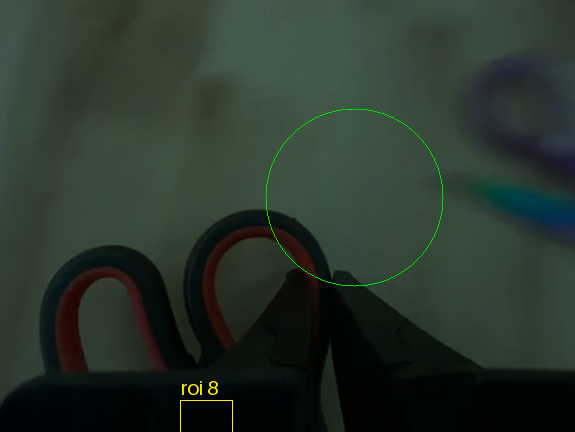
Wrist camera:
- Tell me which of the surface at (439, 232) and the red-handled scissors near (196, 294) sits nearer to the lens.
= red-handled scissors near (196, 294)
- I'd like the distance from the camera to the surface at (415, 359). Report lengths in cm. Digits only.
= 6.1
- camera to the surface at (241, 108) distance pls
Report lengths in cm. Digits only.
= 12.8
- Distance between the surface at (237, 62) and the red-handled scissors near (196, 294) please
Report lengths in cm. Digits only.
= 7.8
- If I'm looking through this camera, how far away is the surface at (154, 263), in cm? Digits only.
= 11.5
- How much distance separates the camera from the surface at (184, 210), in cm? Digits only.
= 11.9
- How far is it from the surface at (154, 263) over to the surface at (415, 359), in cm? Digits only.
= 8.1
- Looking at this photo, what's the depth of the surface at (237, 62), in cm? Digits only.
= 13.0
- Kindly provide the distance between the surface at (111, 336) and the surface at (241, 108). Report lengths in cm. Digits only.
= 8.2
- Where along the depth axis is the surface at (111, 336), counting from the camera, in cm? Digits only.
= 11.4
